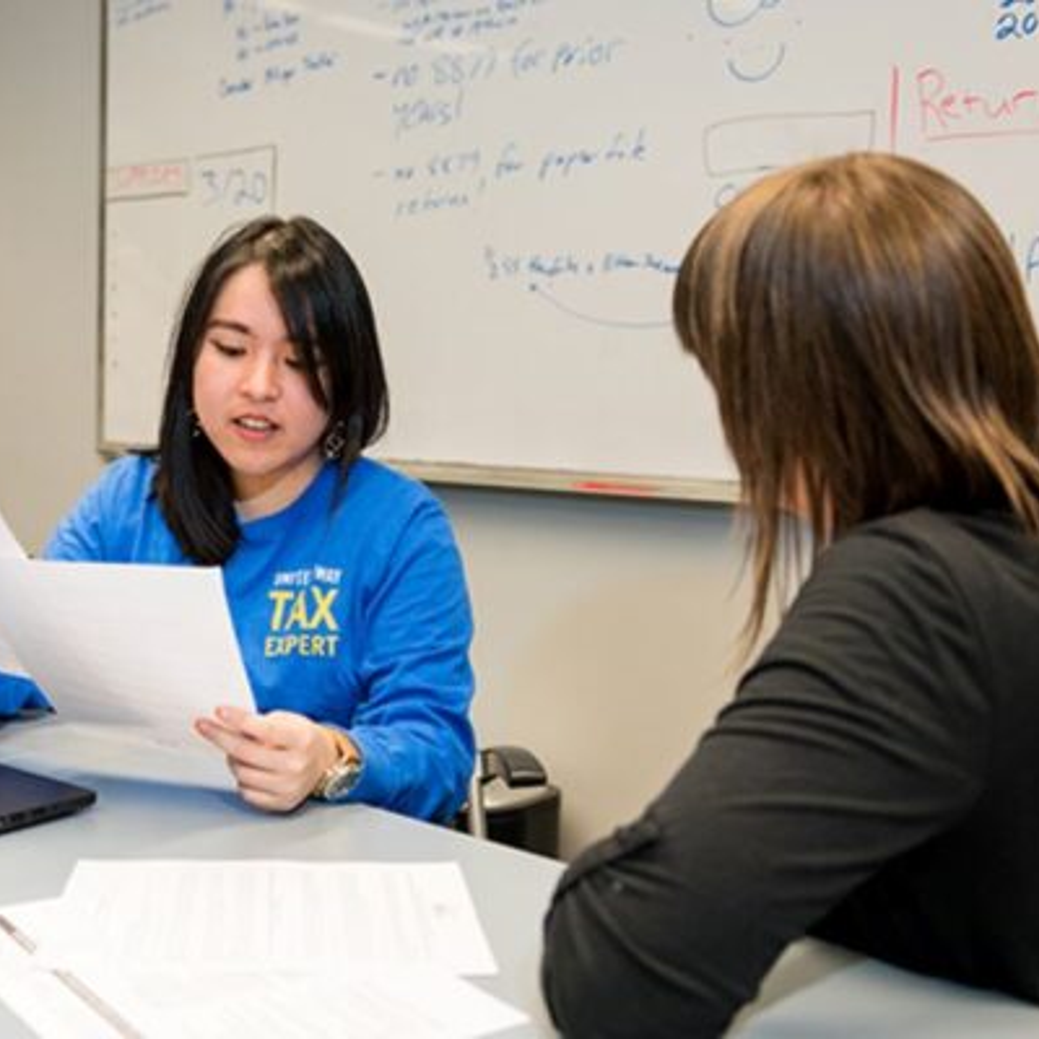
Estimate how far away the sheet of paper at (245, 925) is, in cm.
99.1
